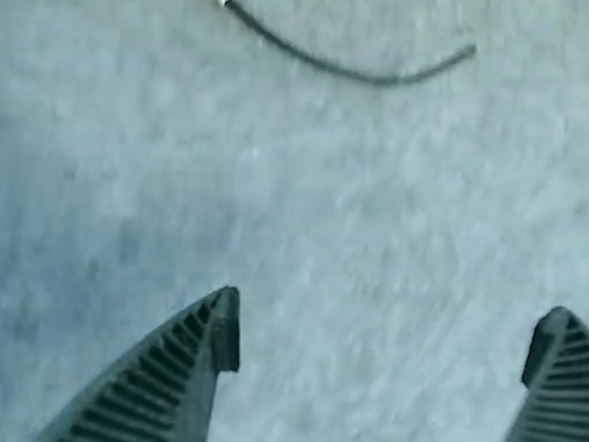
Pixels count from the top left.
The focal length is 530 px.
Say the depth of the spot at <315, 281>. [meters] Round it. 0.23m, roughly.
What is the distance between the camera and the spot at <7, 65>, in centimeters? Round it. 22cm from the camera.
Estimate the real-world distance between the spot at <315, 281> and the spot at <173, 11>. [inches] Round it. Roughly 6in in a straight line.
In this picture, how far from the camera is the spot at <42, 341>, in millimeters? Maybe 198mm.
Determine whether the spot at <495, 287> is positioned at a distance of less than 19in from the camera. yes
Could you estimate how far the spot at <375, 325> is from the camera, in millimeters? It's 227mm away.
